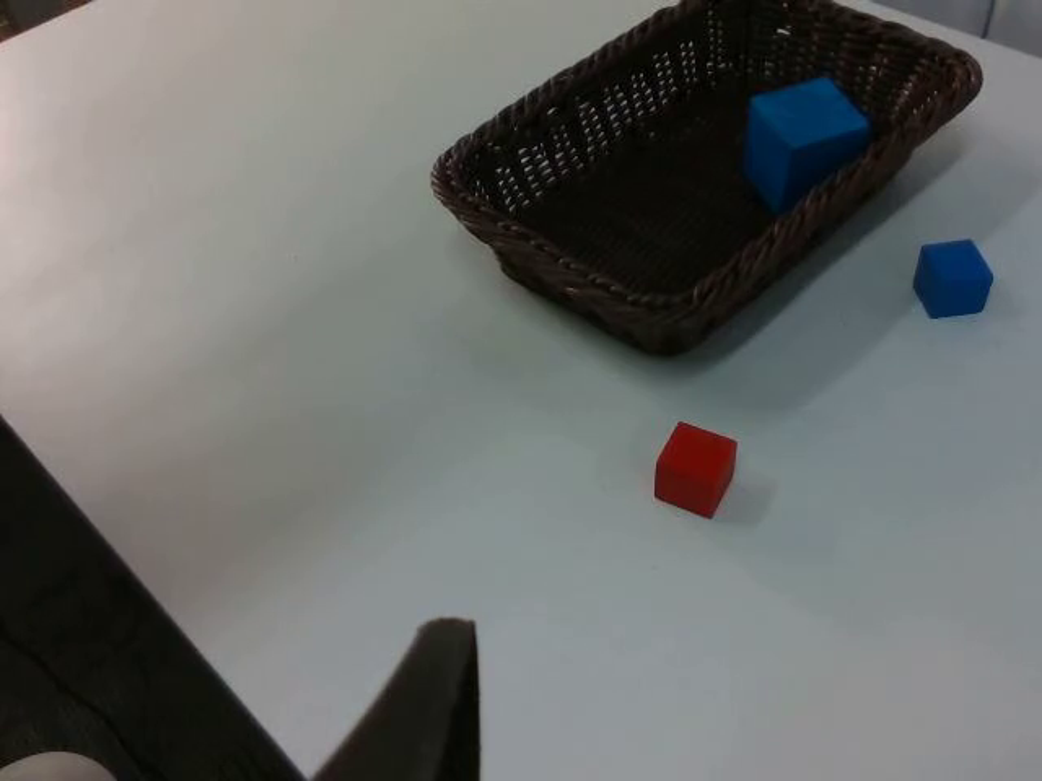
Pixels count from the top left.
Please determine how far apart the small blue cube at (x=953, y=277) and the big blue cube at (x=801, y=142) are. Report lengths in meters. Close to 0.108 meters.
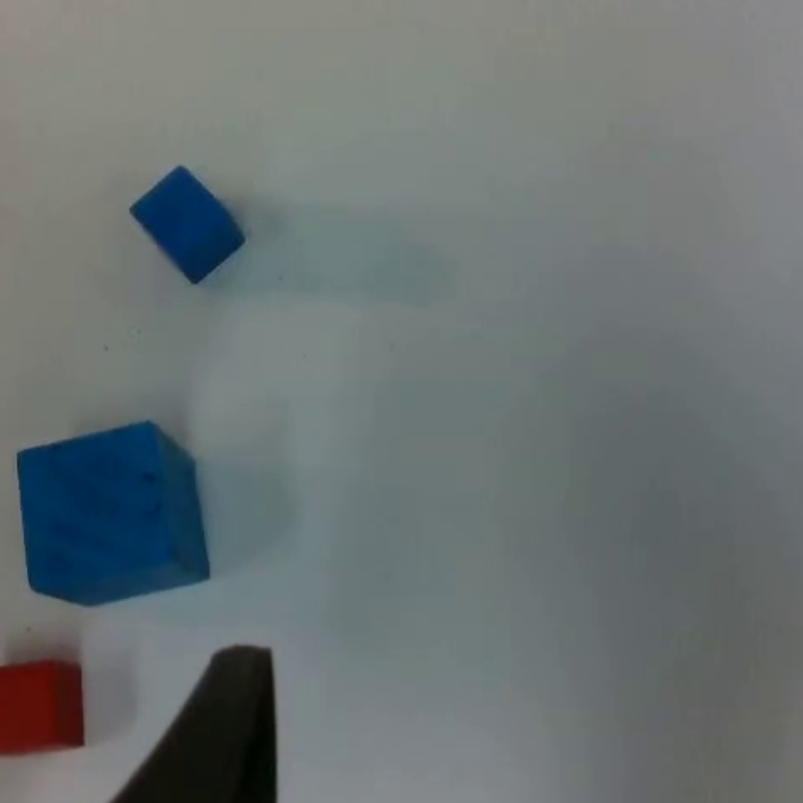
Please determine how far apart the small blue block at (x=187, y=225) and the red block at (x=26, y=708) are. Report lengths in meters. Close to 0.185 meters.
